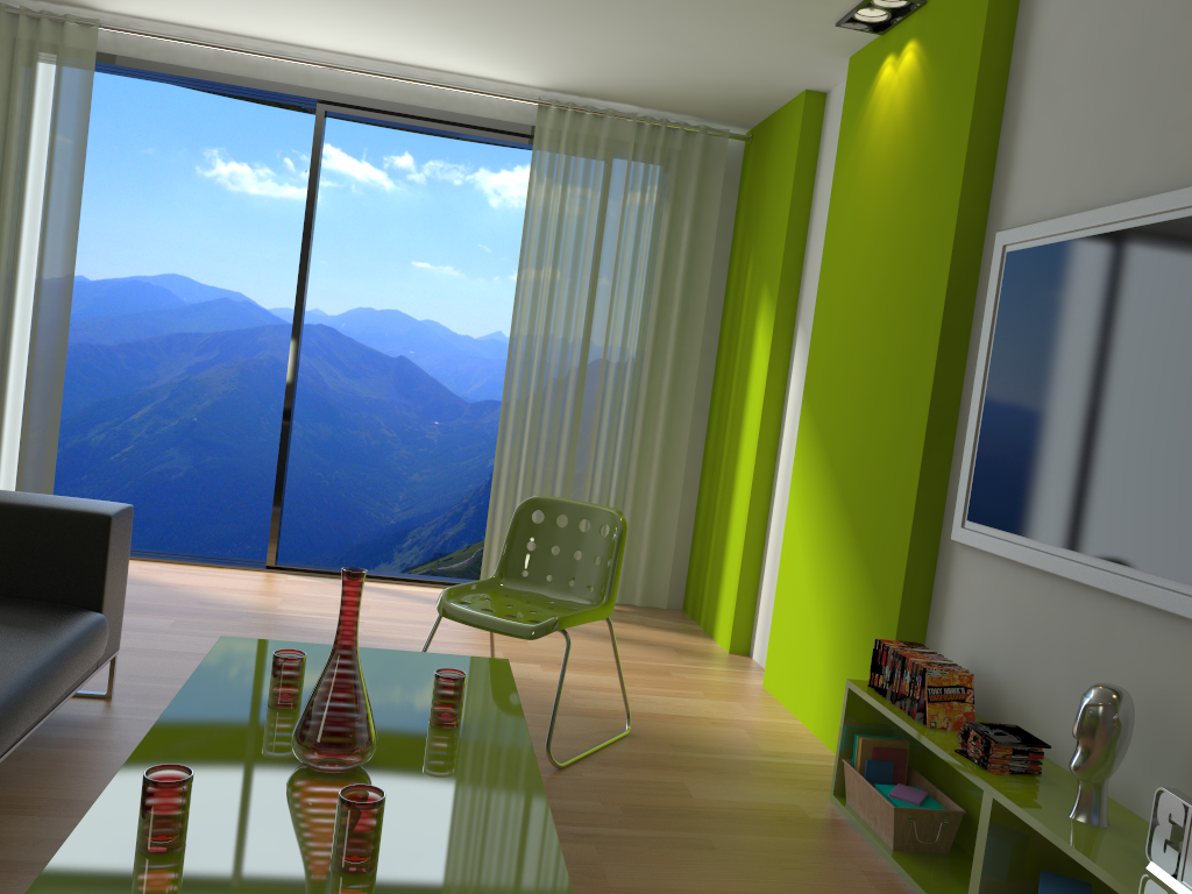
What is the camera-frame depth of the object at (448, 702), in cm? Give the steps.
Opposite edges: (452, 668), (444, 729)
True size parallel to the image plane ≈ 14.2 cm
Size in the image = √((452 - 444)² + (729 - 668)²) = 62 px
Focal length ≈ 1030 px
Depth = focal length · true size / size in the image = 1030 · 14.2 / 62 = 235.9 cm
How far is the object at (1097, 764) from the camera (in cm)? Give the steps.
Opposite edges: (1115, 685), (1077, 821)
True size parallel to the image plane ≈ 30.0 cm
Size in the image = √((1115 - 1077)² + (821 - 685)²) = 141 px
Depth = focal length · true size / size in the image = 1030 · 30.0 / 141 = 219.1 cm
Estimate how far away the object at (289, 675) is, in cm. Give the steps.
Opposite edges: (290, 648), (284, 709)
True size parallel to the image plane ≈ 14.1 cm
Size in the image = √((290 - 284)² + (709 - 648)²) = 61 px
Depth = focal length · true size / size in the image = 1030 · 14.1 / 61 = 238.1 cm
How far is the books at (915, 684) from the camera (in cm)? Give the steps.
Opposite edges: (871, 656), (973, 712)
True size parallel to the image plane ≈ 33.0 cm
Size in the image = √((973 - 871)² + (712 - 656)²) = 116 px
Depth = focal length · true size / size in the image = 1030 · 33.0 / 116 = 293.0 cm
